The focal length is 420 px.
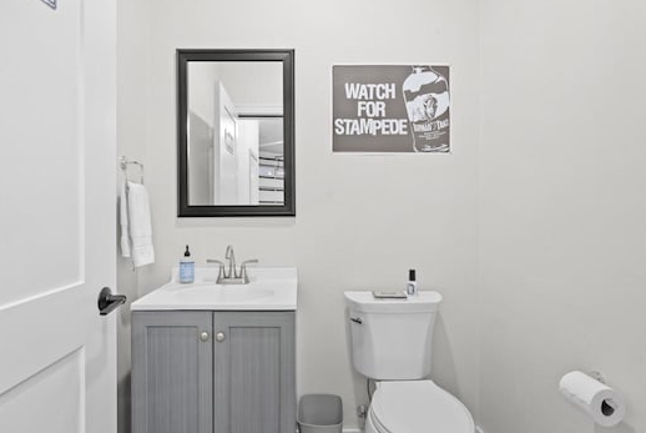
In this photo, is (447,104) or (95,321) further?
(447,104)

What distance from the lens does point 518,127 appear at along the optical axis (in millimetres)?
1770

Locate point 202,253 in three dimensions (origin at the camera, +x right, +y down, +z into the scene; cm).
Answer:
(-60, 19, 206)

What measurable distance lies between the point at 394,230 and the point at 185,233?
1049 millimetres

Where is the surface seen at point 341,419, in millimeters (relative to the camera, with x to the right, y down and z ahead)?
(84, 965, 1950)

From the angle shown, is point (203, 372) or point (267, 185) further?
point (267, 185)

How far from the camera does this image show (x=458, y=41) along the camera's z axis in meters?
2.15

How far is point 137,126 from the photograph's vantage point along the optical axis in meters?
1.92

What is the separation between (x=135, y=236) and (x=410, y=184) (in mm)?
1312

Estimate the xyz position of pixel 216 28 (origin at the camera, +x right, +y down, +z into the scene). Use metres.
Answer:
(-0.53, -0.93, 2.07)

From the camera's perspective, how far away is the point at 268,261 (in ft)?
6.81

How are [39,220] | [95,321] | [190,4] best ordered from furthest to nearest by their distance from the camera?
1. [190,4]
2. [95,321]
3. [39,220]

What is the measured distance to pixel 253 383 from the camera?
155cm

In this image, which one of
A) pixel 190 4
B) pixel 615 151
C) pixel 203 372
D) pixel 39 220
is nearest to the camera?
pixel 39 220

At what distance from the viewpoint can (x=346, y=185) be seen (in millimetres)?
2103

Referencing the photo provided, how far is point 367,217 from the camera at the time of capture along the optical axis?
82.8 inches

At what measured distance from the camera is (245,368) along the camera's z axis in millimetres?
1554

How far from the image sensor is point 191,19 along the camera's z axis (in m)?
2.07

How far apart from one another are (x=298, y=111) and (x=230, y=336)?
1138 millimetres

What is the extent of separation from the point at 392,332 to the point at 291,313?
1.75ft

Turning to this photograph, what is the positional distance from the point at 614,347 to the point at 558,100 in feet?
2.72

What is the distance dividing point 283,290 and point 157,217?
2.43 feet

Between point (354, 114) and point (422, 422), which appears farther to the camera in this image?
point (354, 114)
